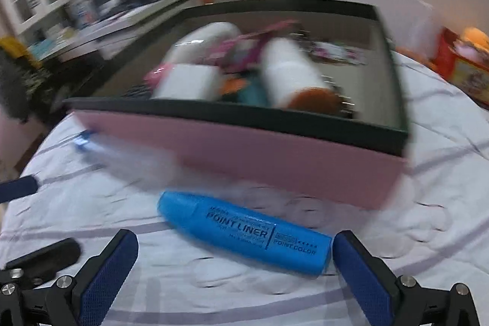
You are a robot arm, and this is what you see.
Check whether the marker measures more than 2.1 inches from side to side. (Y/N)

N

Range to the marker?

About 4.5 inches

